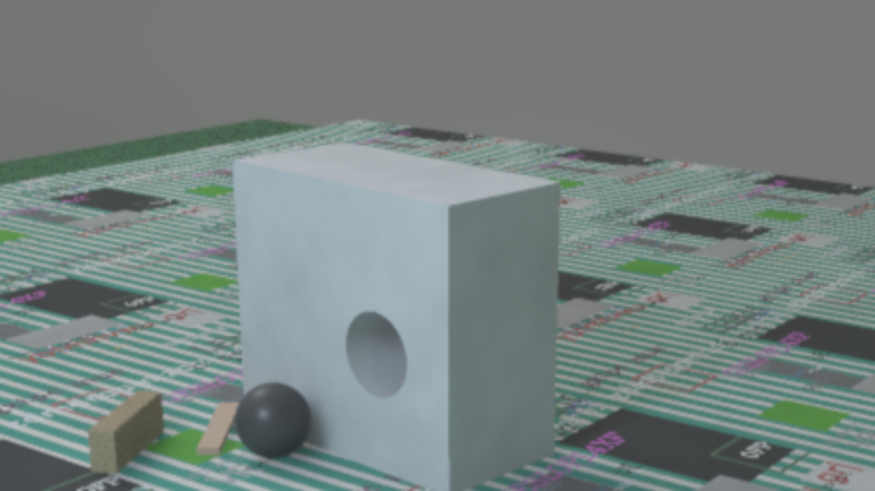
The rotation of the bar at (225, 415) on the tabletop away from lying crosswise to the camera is 88°.
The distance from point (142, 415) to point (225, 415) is 5.6 centimeters.
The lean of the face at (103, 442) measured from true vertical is 1°.
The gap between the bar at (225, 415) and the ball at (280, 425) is 1.3 centimeters.
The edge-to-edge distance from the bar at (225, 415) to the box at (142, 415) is 2.3 centimeters.
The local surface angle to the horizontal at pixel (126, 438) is 89°.
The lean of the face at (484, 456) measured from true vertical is 0°.
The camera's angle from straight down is 76°.
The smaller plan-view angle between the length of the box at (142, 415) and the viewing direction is 12°.
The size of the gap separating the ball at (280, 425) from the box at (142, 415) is 4.8 centimeters.
